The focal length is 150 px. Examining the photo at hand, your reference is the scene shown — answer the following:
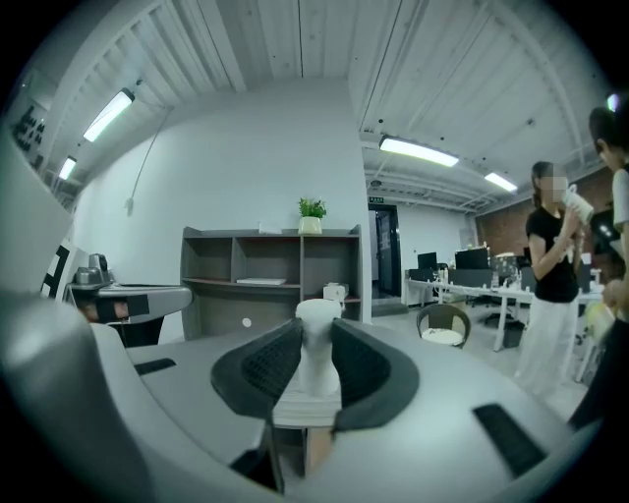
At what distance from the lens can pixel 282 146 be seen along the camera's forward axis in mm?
773

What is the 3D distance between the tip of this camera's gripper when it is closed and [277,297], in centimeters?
63.3

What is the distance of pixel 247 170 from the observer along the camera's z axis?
2.468 feet

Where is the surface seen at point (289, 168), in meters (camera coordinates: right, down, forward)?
(-0.145, -0.448, 0.758)

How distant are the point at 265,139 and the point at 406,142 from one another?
1425 mm

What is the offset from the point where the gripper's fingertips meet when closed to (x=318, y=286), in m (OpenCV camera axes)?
(0.023, 0.127, 0.589)

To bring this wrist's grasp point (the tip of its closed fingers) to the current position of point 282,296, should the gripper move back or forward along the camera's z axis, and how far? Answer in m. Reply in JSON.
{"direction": "forward", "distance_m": 0.581}

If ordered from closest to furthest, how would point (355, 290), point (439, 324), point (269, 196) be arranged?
point (355, 290)
point (269, 196)
point (439, 324)

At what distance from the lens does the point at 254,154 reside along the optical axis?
0.764m

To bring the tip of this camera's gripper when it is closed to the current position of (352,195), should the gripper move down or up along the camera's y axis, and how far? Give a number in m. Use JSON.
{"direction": "up", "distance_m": 0.341}

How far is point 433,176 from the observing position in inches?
87.25

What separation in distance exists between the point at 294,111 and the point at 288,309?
1.269 metres

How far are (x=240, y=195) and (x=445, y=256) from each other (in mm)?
4484

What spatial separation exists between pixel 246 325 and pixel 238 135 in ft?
3.862

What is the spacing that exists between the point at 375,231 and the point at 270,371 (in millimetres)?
4177

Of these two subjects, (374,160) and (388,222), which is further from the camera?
(388,222)

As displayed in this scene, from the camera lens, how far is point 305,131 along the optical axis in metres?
0.790

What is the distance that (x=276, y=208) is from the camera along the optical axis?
735 millimetres

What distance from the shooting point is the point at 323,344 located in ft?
0.346

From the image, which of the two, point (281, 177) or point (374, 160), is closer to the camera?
point (281, 177)

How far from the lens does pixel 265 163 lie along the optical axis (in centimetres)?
75.9

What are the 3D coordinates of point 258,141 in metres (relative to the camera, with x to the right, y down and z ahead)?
(-0.354, -0.671, 0.776)

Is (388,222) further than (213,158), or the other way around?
(388,222)

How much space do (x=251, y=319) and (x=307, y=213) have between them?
58.7cm

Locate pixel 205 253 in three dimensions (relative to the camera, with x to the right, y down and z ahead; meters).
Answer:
(-0.595, 0.027, 0.698)

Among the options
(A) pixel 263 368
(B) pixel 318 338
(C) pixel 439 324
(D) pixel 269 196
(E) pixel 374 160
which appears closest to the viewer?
(A) pixel 263 368

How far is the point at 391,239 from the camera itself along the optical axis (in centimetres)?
339.3
